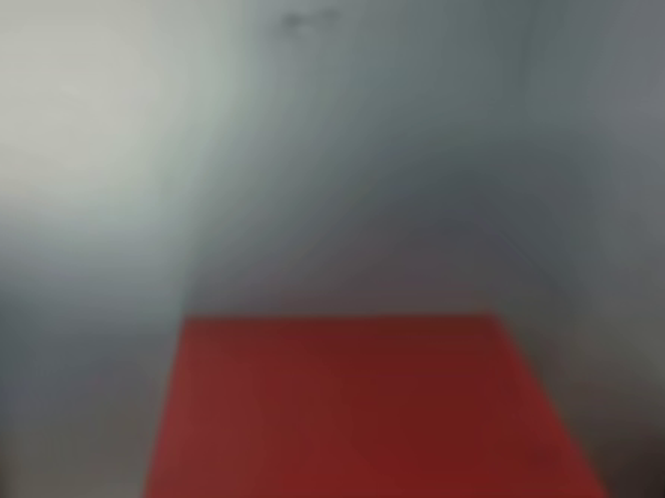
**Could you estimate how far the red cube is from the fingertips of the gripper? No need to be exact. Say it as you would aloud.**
Three centimetres

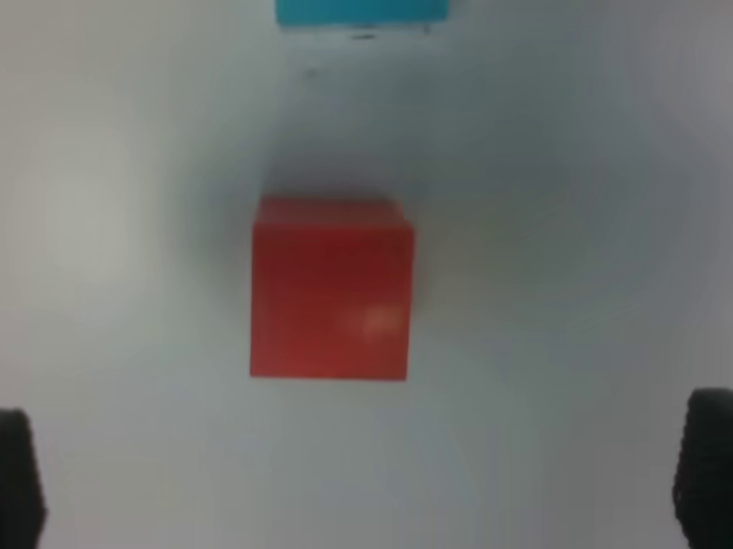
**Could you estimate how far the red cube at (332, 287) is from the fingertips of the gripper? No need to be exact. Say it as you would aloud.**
Eight centimetres

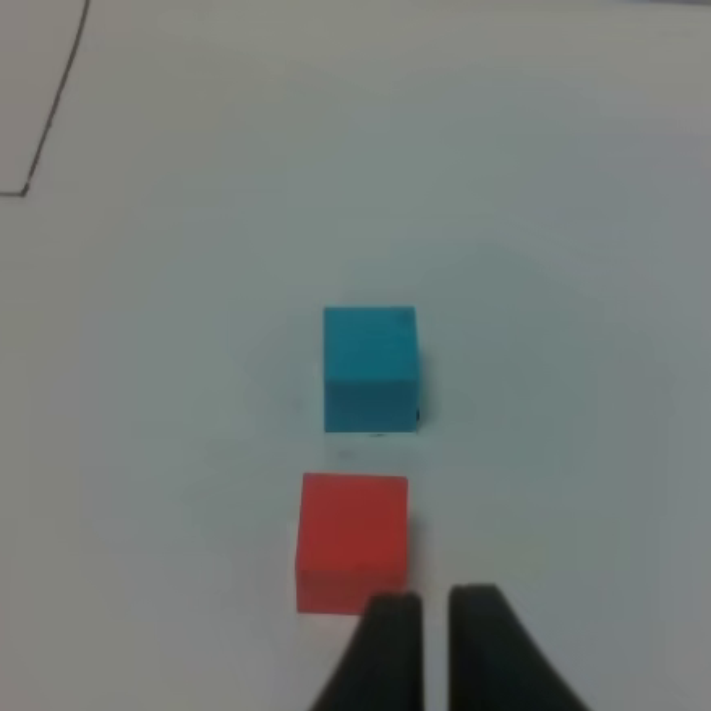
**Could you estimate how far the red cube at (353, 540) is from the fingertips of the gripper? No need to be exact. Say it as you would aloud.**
Twenty-four centimetres

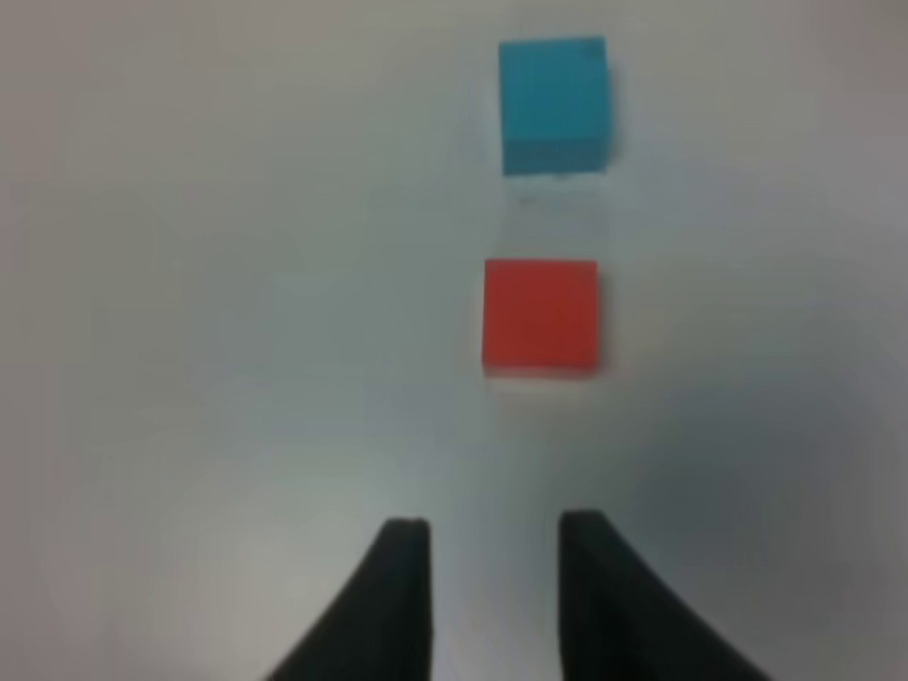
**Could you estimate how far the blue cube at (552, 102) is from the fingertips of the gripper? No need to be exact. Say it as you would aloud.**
Twenty-four centimetres

